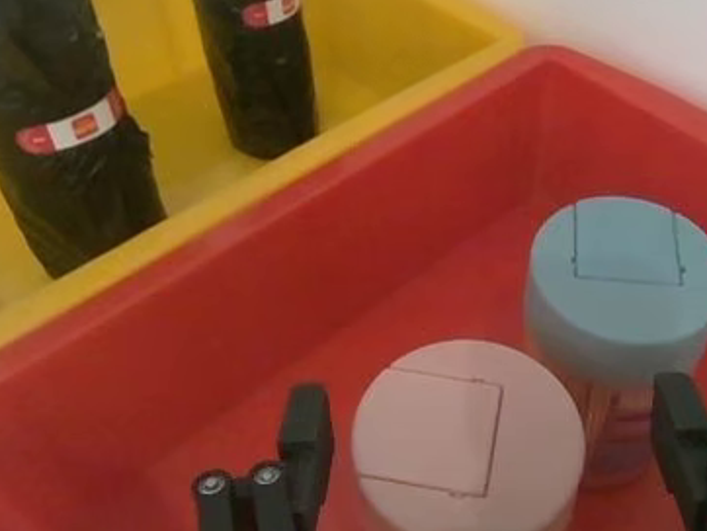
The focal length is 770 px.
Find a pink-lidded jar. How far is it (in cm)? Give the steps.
Location: (467, 449)
Endpoints: (355, 466), (583, 439)
Span in pixels = √((583 - 355)² + (466 - 439)²) = 230 px
Physical span ≈ 4.7 cm
Distance from the camera = focal length · physical span / span in pixels = 770 · 4.7 / 230 = 15.7 cm
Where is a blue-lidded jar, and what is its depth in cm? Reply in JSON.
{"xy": [625, 270], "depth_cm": 19.4}
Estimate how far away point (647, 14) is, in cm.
27.6
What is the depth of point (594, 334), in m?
0.182
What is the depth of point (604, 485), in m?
0.231
